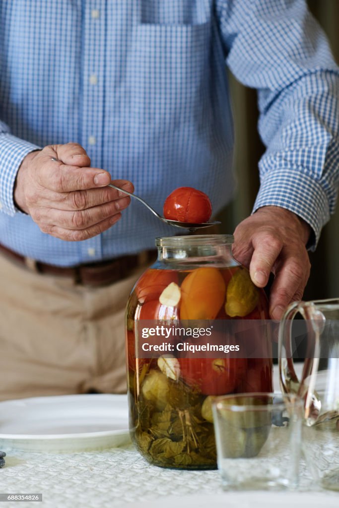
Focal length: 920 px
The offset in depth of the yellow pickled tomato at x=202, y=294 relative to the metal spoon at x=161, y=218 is -18.4 centimeters.
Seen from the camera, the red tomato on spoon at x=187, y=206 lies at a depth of 103.8 centimeters.
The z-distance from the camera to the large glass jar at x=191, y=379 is 88.8 centimeters.
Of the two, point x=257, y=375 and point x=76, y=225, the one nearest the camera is point x=257, y=375.
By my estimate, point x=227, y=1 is 148.0 centimeters from the camera.
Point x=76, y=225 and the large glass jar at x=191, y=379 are 34.0 centimeters apart.
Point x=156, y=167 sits 150.1 centimeters from the camera.
